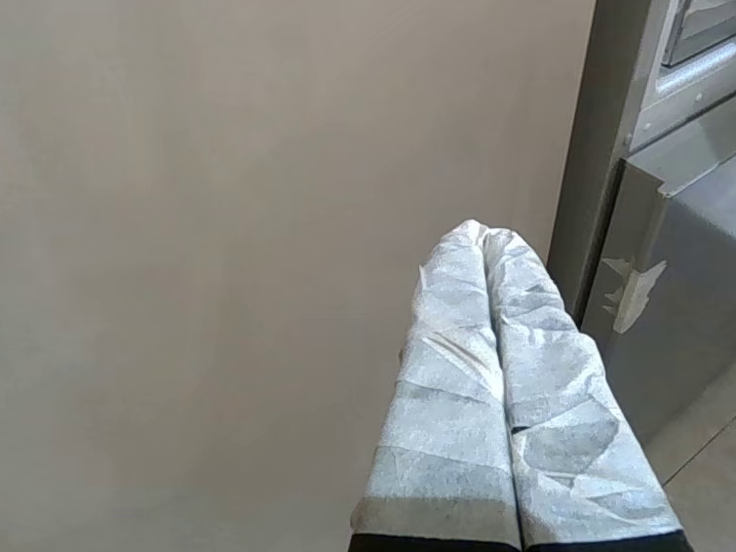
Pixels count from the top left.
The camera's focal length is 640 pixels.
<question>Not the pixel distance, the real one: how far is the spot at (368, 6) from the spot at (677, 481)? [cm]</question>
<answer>Roughly 100.3 centimetres.</answer>
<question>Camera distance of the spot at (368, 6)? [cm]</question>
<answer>Close to 35.5 centimetres.</answer>
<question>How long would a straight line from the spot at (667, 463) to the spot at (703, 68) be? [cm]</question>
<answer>Roughly 75.2 centimetres in a straight line.</answer>
